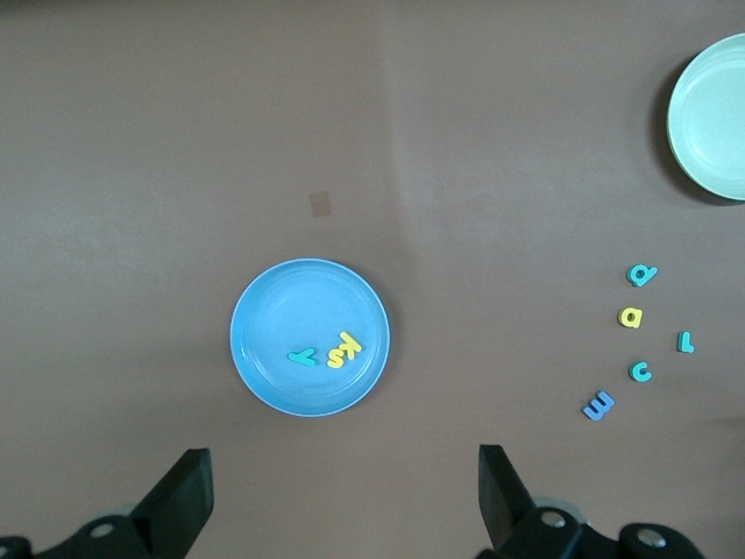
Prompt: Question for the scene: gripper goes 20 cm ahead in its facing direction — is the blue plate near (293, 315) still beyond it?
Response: yes

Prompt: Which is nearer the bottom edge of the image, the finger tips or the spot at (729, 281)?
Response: the finger tips

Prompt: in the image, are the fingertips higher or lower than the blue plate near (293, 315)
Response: lower

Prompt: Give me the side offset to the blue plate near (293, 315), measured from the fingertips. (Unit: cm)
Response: left: 9.5 cm

